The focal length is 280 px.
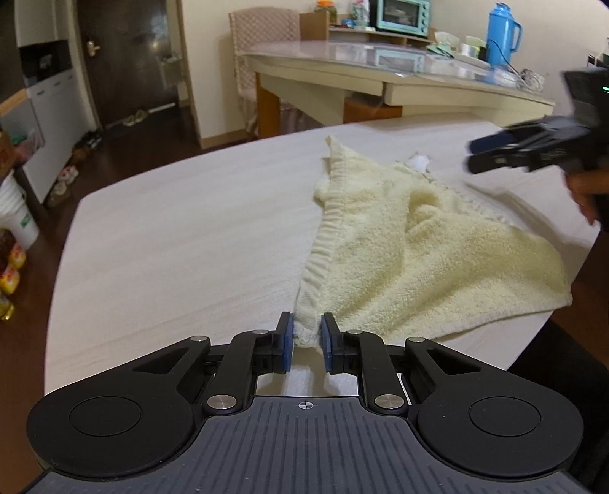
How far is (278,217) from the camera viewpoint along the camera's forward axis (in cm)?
26.0

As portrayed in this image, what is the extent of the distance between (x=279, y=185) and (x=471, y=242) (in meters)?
0.20

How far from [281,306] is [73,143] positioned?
9.584ft

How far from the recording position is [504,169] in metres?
0.35

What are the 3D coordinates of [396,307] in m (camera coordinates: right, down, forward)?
(0.055, 0.035, 0.166)

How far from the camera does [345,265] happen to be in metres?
0.20

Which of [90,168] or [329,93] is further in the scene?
[90,168]

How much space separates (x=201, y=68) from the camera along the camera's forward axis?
1437 mm

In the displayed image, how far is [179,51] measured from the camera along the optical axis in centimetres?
202.7

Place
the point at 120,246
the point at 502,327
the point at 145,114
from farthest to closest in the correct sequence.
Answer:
the point at 145,114, the point at 120,246, the point at 502,327

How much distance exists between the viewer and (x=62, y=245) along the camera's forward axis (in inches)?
46.37

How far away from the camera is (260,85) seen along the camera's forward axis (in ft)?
3.01

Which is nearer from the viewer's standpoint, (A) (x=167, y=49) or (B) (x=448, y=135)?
(B) (x=448, y=135)

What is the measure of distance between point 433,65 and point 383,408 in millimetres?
748

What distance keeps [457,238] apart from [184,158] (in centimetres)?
189.3

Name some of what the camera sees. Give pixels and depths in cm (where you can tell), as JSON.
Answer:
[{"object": "toaster oven", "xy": [403, 13]}, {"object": "blue flask", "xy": [500, 34]}, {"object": "white table", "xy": [171, 247], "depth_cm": 23.5}, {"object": "pale yellow towel", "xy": [411, 247], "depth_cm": 21.0}, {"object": "white label", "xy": [418, 162], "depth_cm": 32.5}]

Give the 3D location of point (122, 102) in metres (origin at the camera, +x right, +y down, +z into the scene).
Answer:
(-2.039, -1.660, 2.382)

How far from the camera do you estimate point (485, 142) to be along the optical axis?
241 millimetres
